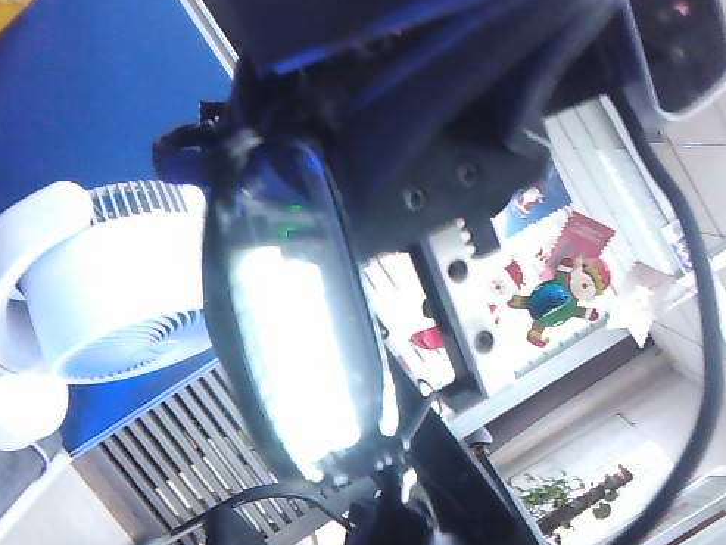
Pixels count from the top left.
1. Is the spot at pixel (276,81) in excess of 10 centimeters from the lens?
yes
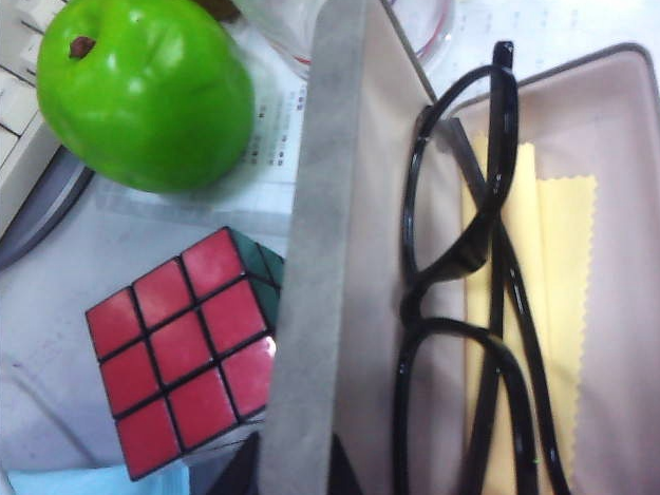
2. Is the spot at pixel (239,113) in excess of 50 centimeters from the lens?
no
